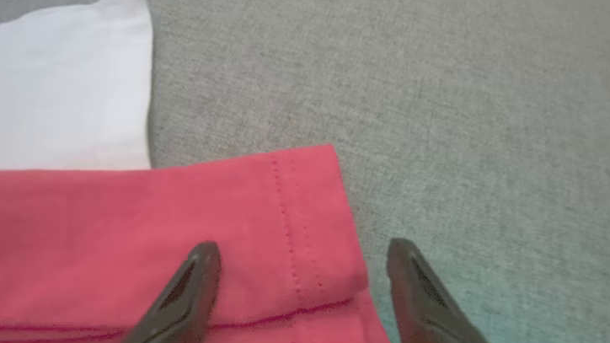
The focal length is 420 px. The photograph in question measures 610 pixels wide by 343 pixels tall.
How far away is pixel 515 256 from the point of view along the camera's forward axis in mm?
118

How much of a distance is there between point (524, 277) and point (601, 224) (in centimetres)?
3.6

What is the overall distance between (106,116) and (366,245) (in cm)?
9.1

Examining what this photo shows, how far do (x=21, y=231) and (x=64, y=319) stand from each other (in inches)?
1.11

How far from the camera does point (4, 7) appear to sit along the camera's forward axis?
0.18m

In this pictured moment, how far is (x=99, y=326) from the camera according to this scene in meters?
0.09

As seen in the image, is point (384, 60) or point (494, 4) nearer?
point (384, 60)

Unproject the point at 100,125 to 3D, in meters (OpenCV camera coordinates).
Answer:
(-0.065, -0.014, 0.131)

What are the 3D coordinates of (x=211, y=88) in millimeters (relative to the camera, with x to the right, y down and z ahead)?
(-33, -29, 150)

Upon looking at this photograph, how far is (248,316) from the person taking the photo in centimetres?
9.5

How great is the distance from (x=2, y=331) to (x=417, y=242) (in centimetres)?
10.7

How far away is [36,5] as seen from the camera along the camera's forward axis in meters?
0.18

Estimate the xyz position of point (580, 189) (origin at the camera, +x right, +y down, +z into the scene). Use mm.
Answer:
(90, 6, 136)

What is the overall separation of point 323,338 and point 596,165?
11.5 centimetres

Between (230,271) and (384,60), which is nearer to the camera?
(230,271)

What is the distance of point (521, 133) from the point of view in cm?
14.9

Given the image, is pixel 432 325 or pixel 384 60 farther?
pixel 384 60

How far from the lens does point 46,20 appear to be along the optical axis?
169mm

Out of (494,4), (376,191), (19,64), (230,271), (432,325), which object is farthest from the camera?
(494,4)

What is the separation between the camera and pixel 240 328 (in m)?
0.10

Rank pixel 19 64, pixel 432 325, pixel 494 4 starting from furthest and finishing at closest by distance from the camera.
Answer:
pixel 494 4
pixel 19 64
pixel 432 325

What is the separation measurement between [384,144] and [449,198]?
0.03 meters

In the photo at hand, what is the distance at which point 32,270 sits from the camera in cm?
9.8
